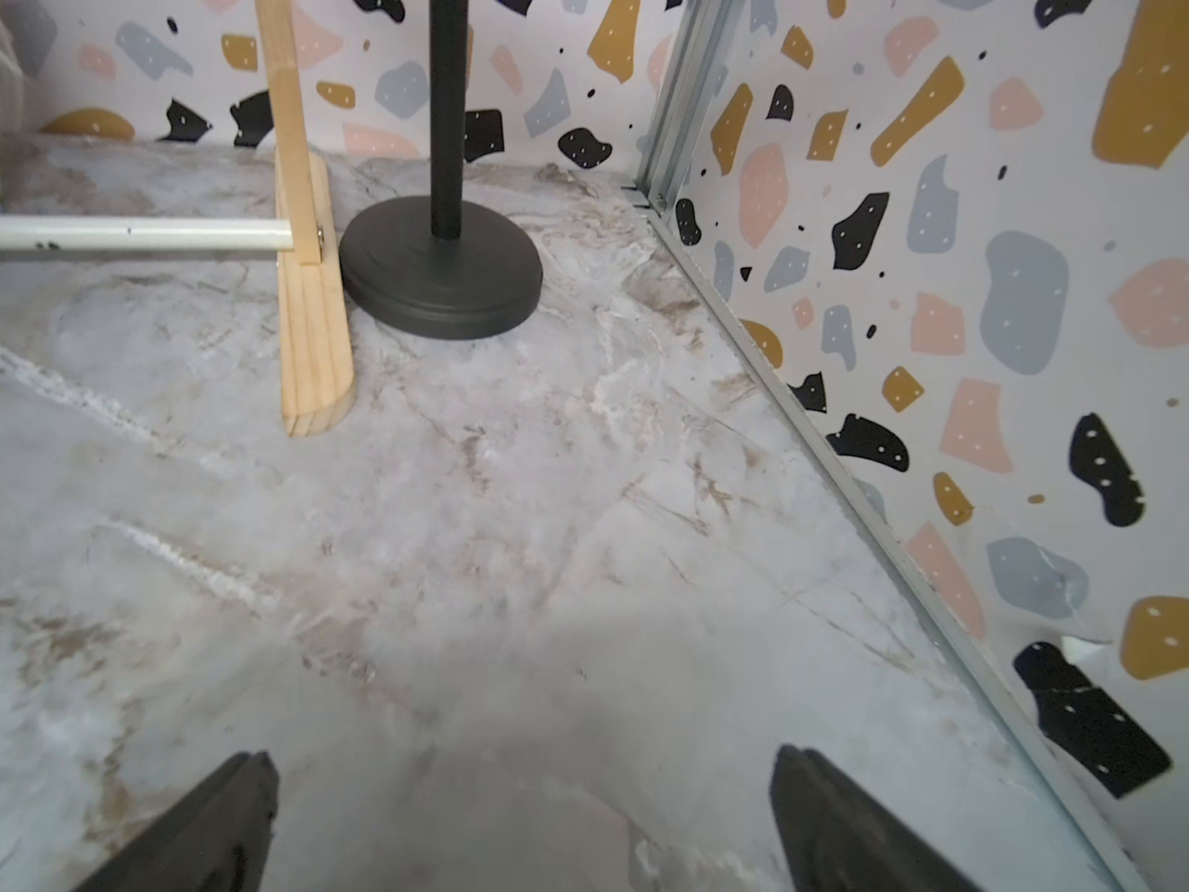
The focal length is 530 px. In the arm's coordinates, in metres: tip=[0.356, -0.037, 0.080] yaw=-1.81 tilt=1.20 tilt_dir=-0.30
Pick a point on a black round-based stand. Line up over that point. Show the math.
Black round-based stand: pixel (442, 279)
Where the gripper would land: (492, 850)
Error right in the image ≈ -0.040 m
Error up in the image ≈ 0.217 m
Image right, in the arm's axes = (cos(yaw), sin(yaw)) = (cos(-1.81), sin(-1.81)) = (-0.237, -0.972)
Image up, in the arm's axes = (-sin(yaw), cos(yaw)) = (0.972, -0.237)
Move = error right × image right + error up × image up = -0.040 × (-0.237, -0.972) + 0.217 × (0.972, -0.237) = (0.220, -0.013) m
Target = tip + move = (0.356, -0.037) + (0.220, -0.013) = (0.576, -0.050) m
Distance to move = √(0.220² + (-0.013)²) = 0.220 m
Lined up before the move (within 0.02 m)? 0.220 ≥ 0.02, so no
